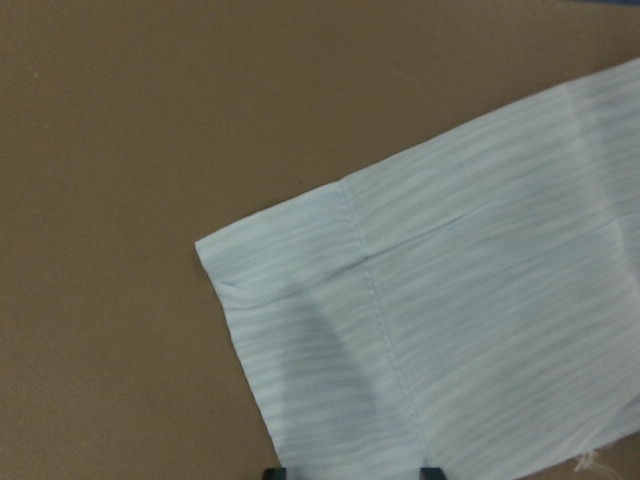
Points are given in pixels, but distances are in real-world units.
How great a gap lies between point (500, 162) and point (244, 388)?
0.366 feet

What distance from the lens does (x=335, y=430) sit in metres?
0.154

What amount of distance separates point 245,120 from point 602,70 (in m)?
0.119

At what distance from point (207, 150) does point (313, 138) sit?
3.3cm

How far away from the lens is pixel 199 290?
14.8 centimetres

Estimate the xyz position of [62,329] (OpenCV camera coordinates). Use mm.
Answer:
(-81, 27, 145)

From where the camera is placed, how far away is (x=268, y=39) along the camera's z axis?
0.143 metres

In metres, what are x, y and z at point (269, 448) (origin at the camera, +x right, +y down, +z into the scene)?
(-0.017, 0.069, 0.155)

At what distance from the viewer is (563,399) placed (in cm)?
16.0

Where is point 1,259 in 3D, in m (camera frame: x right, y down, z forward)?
(-0.098, 0.005, 0.142)

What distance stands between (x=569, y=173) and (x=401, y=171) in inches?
2.23

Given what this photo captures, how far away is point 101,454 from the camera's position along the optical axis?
15.0 cm

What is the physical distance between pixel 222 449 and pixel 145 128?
0.348ft

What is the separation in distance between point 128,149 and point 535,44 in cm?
13.4

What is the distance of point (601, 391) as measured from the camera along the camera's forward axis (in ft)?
0.529

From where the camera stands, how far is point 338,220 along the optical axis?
14.9 cm

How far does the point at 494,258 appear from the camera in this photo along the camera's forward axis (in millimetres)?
153

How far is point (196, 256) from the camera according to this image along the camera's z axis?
14.7cm
